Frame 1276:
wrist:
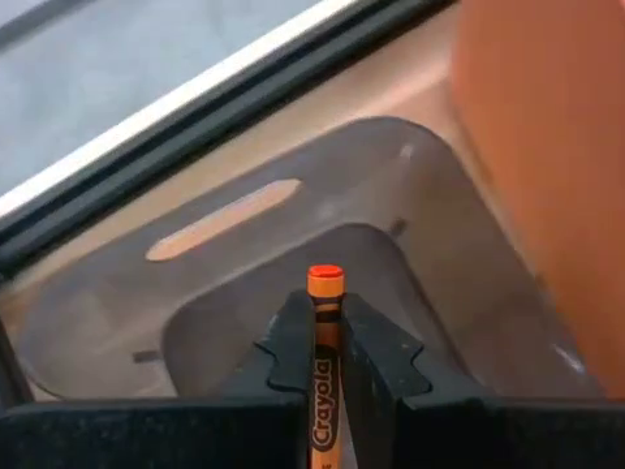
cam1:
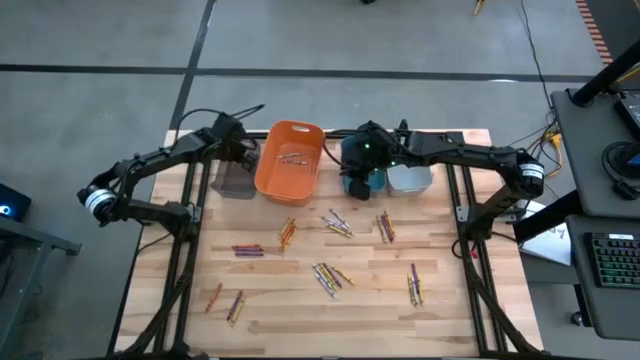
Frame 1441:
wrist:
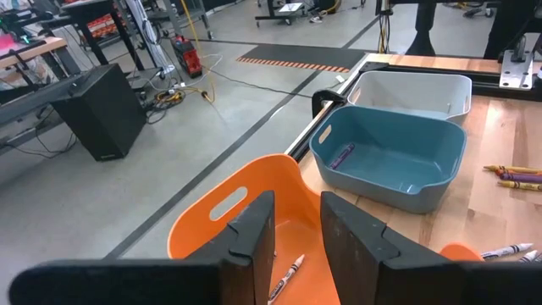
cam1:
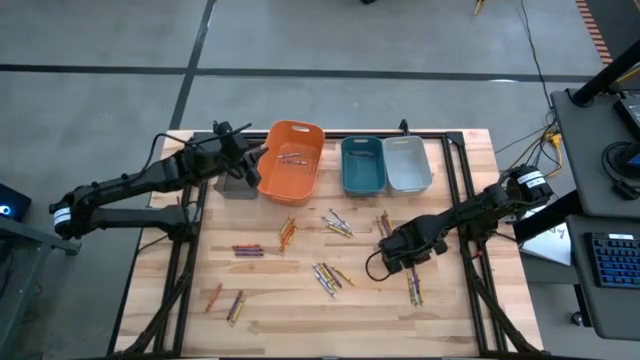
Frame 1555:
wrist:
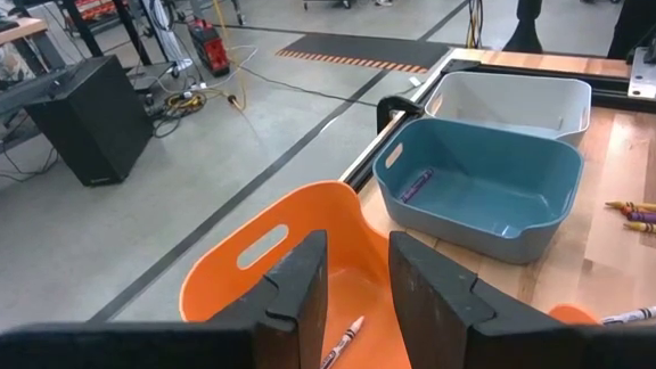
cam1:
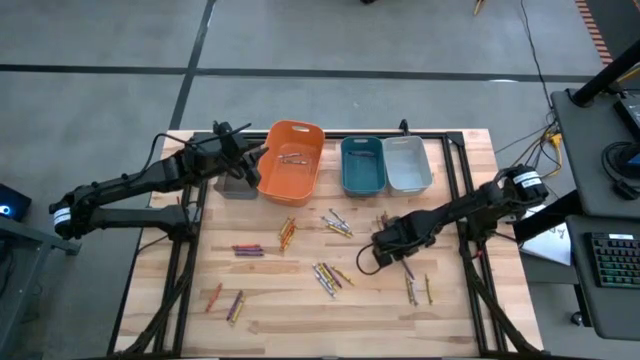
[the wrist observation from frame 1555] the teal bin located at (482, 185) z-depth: 48.8 centimetres.
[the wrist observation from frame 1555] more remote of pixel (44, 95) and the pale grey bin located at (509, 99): Pixel (44, 95).
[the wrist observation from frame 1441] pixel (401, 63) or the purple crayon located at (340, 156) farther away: Pixel (401, 63).
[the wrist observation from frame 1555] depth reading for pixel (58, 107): 182.5 centimetres.
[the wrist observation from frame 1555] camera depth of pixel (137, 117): 241.5 centimetres.
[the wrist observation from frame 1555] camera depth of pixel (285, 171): 201.7 centimetres.
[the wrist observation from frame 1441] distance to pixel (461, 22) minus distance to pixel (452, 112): 248.5 centimetres.
